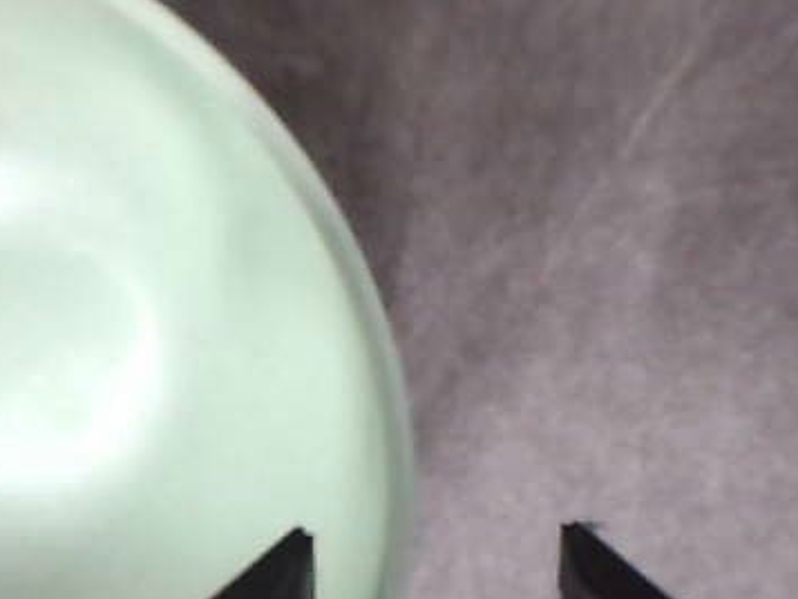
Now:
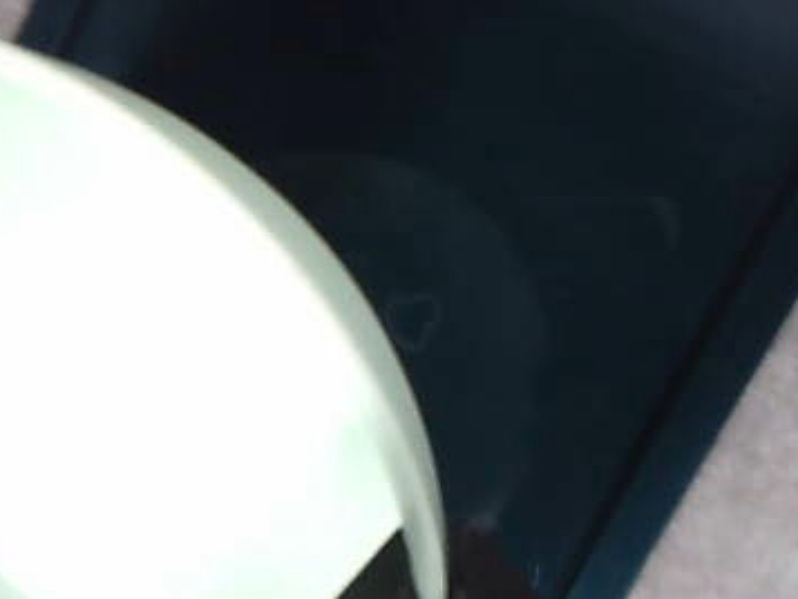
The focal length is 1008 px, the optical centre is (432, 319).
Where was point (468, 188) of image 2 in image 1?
out of view
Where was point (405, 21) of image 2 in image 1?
out of view
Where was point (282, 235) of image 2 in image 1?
moved
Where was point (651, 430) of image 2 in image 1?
out of view
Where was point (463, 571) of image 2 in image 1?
on the gripper
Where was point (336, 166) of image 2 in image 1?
out of view
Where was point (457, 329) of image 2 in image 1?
out of view
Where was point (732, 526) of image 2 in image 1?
out of view
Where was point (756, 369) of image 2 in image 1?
out of view
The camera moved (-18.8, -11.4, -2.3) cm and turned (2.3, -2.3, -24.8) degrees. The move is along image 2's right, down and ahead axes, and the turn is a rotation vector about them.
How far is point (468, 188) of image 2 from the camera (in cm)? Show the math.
In image 1: out of view, so can't triangulate
Depth ~ 19.8 cm
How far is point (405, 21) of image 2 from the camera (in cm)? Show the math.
In image 1: out of view, so can't triangulate
Depth ~ 19.7 cm
